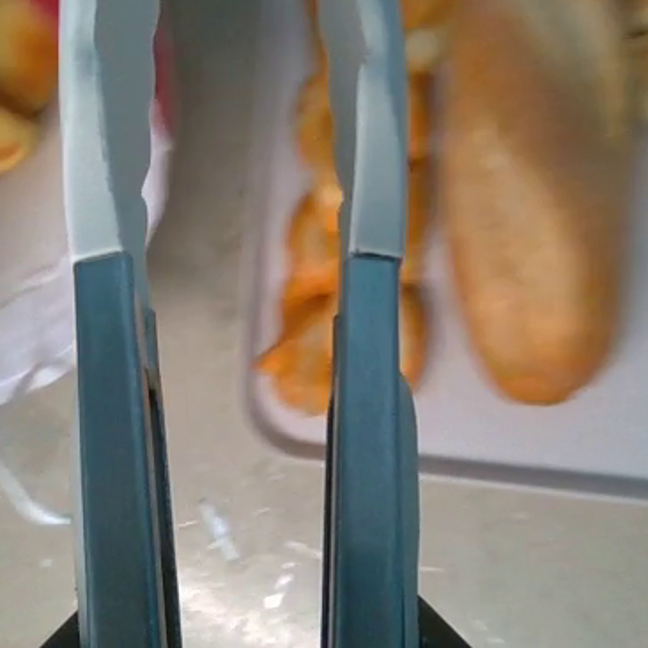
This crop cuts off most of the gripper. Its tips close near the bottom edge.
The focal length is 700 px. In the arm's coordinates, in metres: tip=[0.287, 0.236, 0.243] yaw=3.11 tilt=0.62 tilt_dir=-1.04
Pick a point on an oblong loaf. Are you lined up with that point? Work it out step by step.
Oblong loaf: at (526, 185)
Where the gripper would land if lowered vertically: (253, 628)
Offset right in the image ≈ 0.038 m
Offset up in the image ≈ 0.112 m
Image right, in the arm's axes = (cos(yaw), sin(yaw)) = (cos(3.11), sin(3.11)) = (-1.000, 0.032)
Image up, in the arm's axes = (-sin(yaw), cos(yaw)) = (-0.032, -1.000)
Move = offset right * image right + offset up * image up = 0.038 * (-1.000, 0.032) + 0.112 * (-0.032, -1.000) = (-0.042, -0.111) m
New position = tip + move = (0.287, 0.236) + (-0.042, -0.111) = (0.245, 0.125) m
Length of the move = sqrt((-0.042)^2 + (-0.111)^2) = 0.119 m
Lined up (within 0.02 m)? 0.119 >= 0.02, so no
